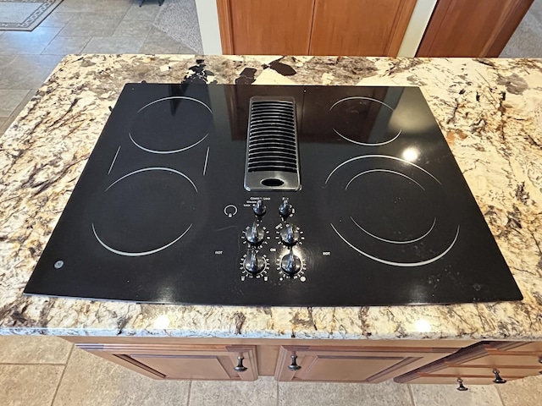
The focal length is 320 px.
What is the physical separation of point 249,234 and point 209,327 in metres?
0.17

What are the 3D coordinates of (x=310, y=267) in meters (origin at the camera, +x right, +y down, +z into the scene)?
(0.07, 0.11, 0.56)

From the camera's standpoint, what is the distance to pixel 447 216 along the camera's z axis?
0.63 m

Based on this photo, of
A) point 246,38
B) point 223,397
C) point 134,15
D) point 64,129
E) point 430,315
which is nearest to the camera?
point 430,315

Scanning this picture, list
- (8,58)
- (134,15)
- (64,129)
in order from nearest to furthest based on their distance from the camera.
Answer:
1. (64,129)
2. (8,58)
3. (134,15)

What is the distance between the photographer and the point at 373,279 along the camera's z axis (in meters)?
0.55

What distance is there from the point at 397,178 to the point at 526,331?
0.34 m

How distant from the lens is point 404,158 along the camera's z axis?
74cm

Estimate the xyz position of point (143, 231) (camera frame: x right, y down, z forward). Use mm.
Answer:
(-238, 53, 605)

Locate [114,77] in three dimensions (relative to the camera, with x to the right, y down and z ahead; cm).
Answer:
(-46, -37, 95)

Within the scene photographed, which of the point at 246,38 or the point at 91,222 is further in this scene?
the point at 246,38

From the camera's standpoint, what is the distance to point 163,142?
765mm

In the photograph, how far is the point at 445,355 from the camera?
2.48 feet

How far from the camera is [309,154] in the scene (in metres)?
0.74

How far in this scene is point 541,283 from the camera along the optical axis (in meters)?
0.56

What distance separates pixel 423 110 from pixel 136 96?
764mm

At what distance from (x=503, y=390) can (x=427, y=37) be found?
166 centimetres

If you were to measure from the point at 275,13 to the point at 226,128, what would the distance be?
3.63 ft

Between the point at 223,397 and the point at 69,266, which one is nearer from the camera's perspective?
the point at 69,266

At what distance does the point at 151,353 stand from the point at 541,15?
14.4ft

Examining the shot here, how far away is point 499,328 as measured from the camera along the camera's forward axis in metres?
0.51

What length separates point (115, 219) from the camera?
619 mm
